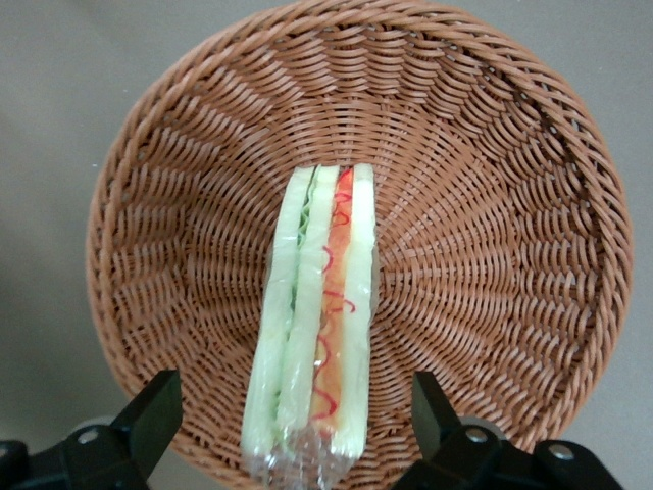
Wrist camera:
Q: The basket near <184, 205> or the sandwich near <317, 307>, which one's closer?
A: sandwich
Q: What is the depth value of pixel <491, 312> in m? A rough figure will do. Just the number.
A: 0.26
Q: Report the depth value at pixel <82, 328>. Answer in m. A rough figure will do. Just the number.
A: 0.28
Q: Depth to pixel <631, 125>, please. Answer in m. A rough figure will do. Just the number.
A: 0.24
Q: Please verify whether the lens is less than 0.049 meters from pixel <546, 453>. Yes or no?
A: No
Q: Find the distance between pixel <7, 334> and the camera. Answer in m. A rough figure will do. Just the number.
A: 0.29
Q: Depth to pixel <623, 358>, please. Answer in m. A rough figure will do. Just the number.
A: 0.28
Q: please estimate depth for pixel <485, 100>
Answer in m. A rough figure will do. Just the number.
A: 0.21
